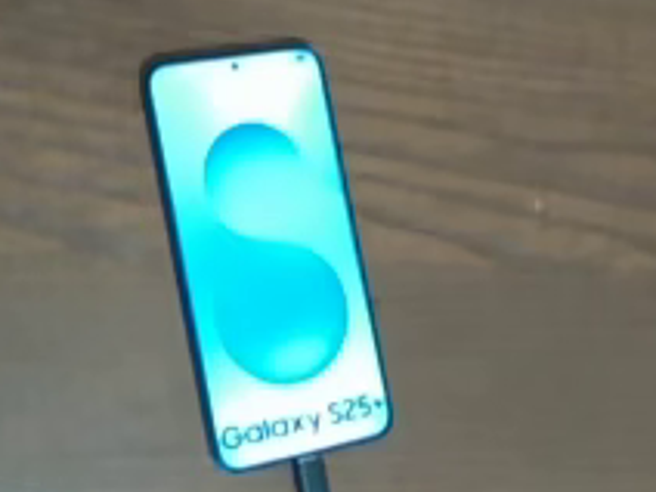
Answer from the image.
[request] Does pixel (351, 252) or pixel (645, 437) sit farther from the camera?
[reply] Pixel (645, 437).
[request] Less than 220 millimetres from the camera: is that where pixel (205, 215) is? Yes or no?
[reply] No.
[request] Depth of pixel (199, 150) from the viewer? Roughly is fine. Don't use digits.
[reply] Three hundred eighty-two millimetres.
